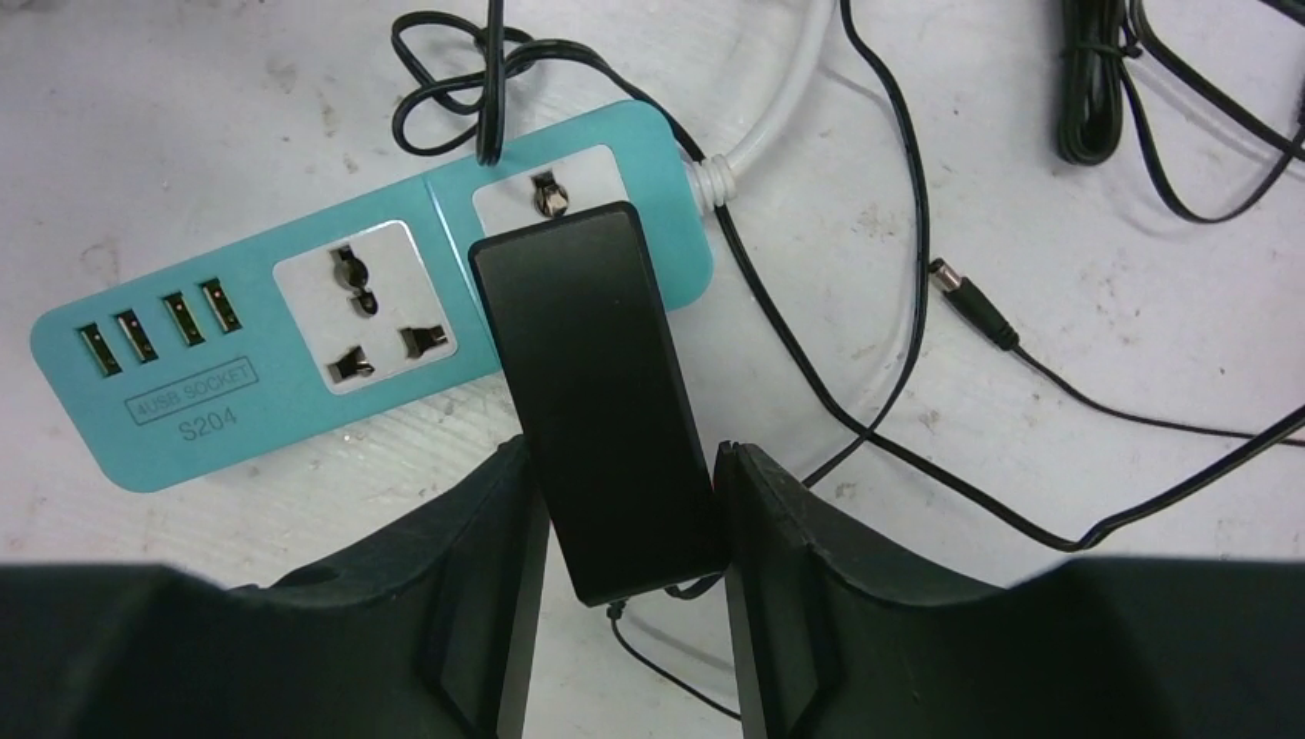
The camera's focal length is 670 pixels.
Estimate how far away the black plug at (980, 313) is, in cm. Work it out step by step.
Physical span ≈ 3.6 cm
Edges: (931, 263), (1014, 347)
Apparent span = √((1014 − 931)² + (347 − 263)²) = 118 px
Depth = focal length × physical span / apparent span = 670 × 3.6 / 118 = 20.4 cm
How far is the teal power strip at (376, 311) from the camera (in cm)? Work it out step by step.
Physical span ≈ 4.9 cm
Edges: (339, 206), (408, 400)
Apparent span = √((408 − 339)² + (400 − 206)²) = 206 px
Depth = focal length × physical span / apparent span = 670 × 4.9 / 206 = 15.9 cm
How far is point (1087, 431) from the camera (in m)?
0.208
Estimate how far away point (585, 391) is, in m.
0.118
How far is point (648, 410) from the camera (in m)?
0.119
